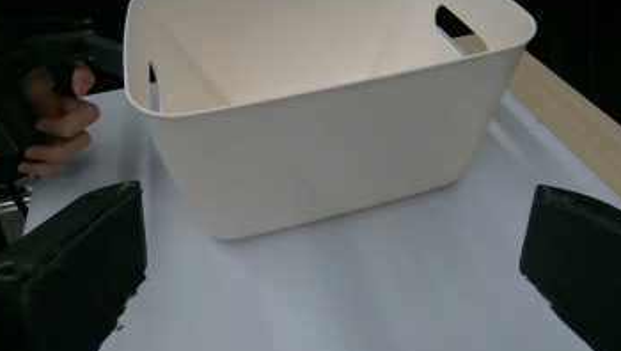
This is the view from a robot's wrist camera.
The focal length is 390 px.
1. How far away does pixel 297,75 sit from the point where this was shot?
41.7 centimetres
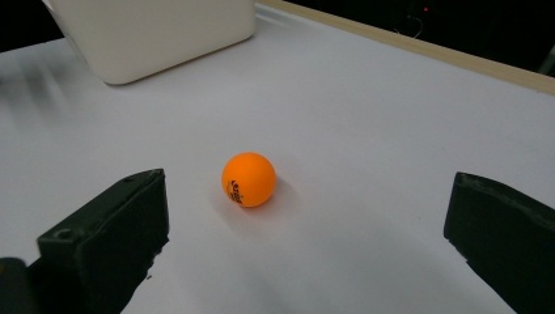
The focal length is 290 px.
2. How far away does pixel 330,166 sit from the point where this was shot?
24.3 centimetres
